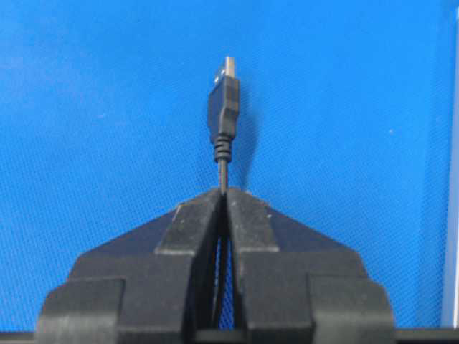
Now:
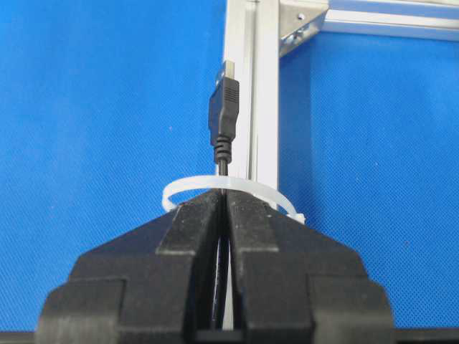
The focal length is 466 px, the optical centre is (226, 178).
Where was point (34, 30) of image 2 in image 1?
out of view
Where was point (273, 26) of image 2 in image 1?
out of view
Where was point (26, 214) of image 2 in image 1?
hidden
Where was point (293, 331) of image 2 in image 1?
on the gripper
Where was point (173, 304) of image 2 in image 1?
on the gripper
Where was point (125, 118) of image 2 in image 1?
[336, 105]
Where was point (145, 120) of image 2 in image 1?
[361, 112]
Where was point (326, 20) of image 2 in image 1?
out of view
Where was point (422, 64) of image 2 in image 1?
out of view
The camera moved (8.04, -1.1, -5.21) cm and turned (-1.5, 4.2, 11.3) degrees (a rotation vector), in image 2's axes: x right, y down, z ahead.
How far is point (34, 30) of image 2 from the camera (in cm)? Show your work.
Match in image 1: out of view, so can't triangulate
Depth by eye ≈ 27.8 cm
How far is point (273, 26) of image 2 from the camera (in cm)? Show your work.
Match in image 1: out of view, so can't triangulate
Depth by eye ≈ 25.2 cm
